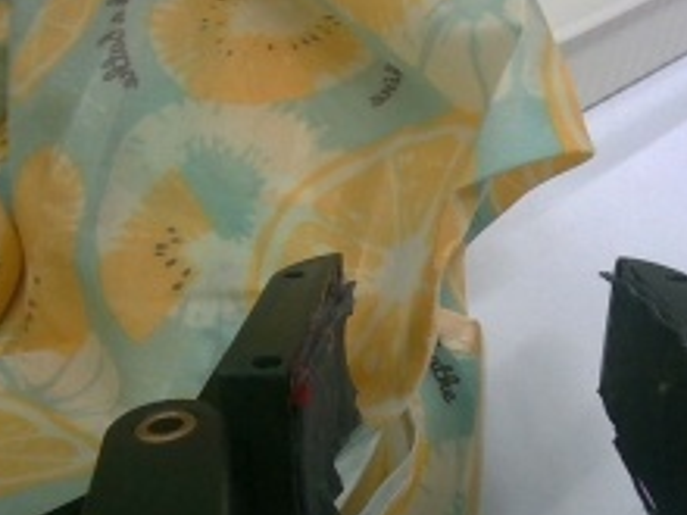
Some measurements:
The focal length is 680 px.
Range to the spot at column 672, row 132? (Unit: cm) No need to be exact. Depth: 20cm.
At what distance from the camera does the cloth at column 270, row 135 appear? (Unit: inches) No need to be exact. 5in or so.
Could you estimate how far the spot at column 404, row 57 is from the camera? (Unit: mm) That's 113mm.
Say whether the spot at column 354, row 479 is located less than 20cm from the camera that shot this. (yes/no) Yes.
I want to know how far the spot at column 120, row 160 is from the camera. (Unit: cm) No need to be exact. Somewhere near 13cm.
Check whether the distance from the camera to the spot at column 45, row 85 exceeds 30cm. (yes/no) No.
